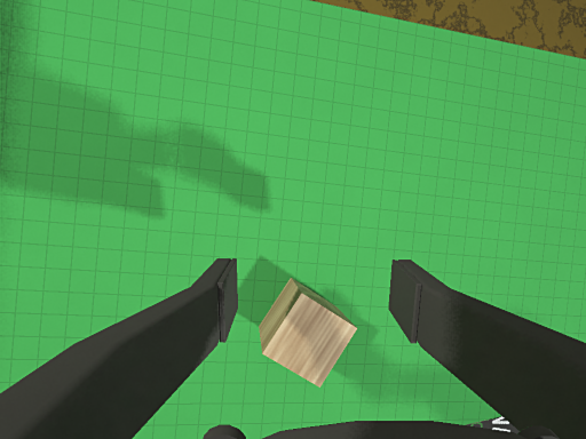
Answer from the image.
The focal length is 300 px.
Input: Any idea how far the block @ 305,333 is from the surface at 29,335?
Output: about 17.8 centimetres
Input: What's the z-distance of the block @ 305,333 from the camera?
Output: about 18.1 centimetres
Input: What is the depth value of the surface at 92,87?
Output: about 19.7 centimetres
